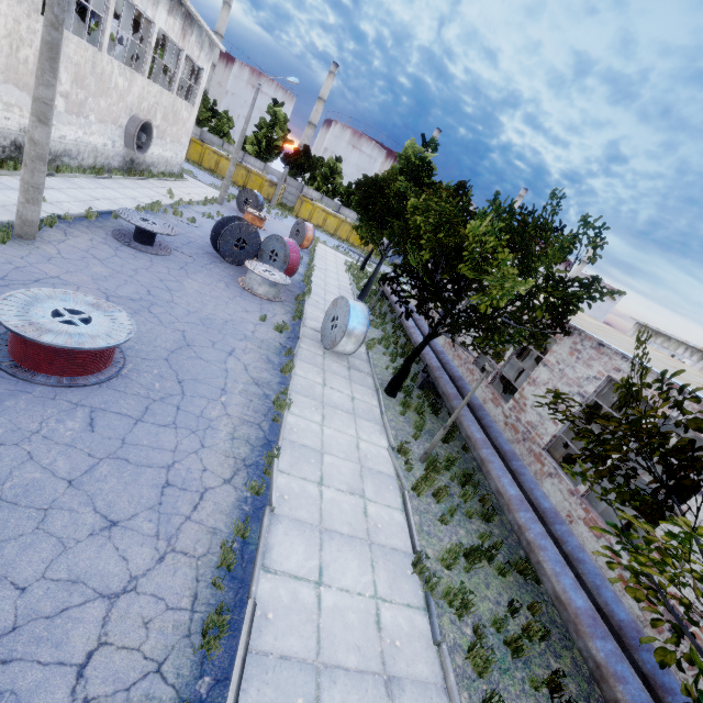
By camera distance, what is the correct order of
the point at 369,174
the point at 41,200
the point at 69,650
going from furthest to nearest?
the point at 369,174 → the point at 41,200 → the point at 69,650

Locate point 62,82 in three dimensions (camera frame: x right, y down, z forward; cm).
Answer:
(-1201, -1114, 1459)

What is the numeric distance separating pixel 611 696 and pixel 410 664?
289cm

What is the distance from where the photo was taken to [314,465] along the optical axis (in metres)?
7.64

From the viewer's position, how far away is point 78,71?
15.2 metres

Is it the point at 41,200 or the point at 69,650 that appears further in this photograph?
the point at 41,200

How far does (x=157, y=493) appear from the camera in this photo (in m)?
5.44

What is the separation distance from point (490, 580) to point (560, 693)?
1798mm

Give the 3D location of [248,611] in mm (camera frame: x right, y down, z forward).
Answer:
(-1323, 3346, 4527)

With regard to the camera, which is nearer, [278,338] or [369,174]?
[278,338]

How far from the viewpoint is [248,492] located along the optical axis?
20.5ft

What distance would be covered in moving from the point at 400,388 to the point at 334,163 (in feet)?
155

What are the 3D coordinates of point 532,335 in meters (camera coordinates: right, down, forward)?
(6.15, -0.54, 11.96)

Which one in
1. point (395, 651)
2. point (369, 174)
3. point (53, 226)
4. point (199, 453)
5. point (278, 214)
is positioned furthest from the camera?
point (369, 174)

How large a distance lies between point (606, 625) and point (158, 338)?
11062 mm

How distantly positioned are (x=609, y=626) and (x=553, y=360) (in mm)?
8479

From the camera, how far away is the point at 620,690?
16.3ft

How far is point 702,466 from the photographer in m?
3.23

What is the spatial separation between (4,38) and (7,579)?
17.0 meters

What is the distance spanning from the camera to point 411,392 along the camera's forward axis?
43.0 feet

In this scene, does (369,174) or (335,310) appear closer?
(335,310)

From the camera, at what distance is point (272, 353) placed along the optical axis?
11.1m

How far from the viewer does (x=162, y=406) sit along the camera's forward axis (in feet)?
22.9
